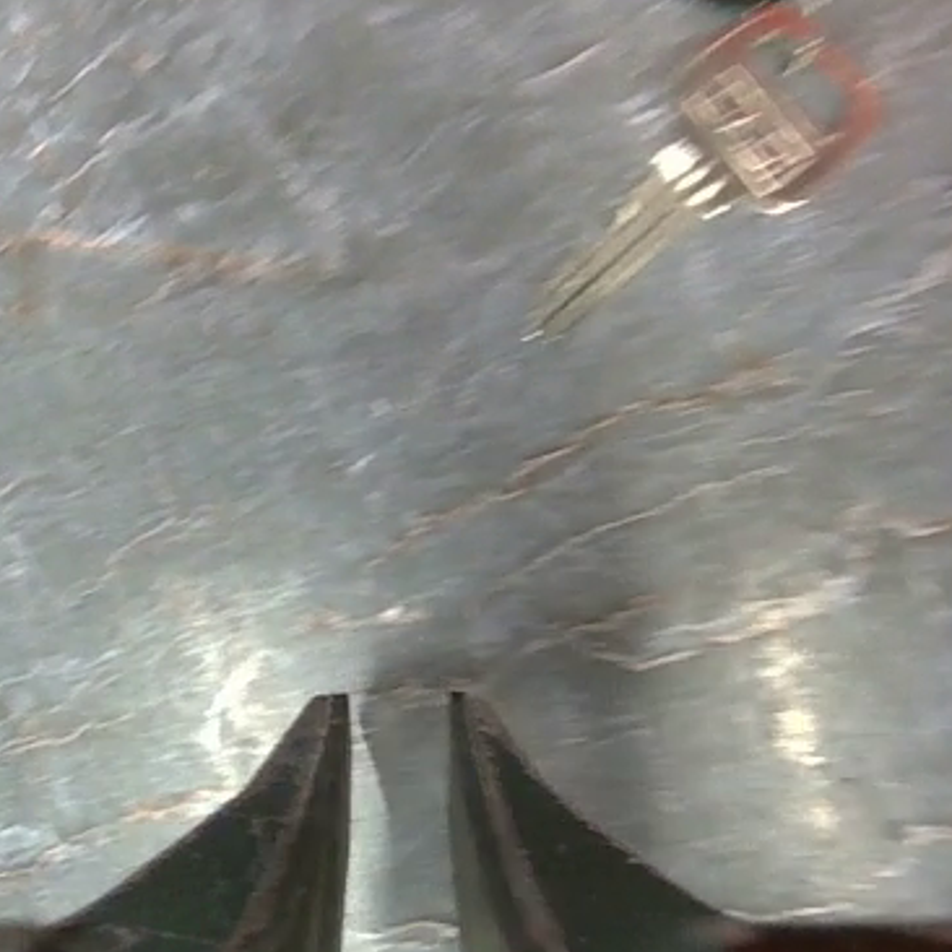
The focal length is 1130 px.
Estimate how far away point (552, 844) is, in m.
0.094
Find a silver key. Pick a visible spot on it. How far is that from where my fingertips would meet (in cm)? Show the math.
Where the fingertips would meet: at (398, 725), depth ≈ 14.9 cm
Silver key: at (773, 94), depth ≈ 14.9 cm
Forward = object depth − fingertip depth = 14.9 − 14.9 = 0.0 cm
Right of the fingertips ≈ 5.0 cm
Down from the fingertips ≈ -8.4 cm
Straight-line distance = √(forward² + right² + down²) = √(0.0² + 5.0² + (-8.4)²) = 9.8 cm
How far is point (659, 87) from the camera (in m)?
0.152
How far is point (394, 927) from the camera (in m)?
0.165
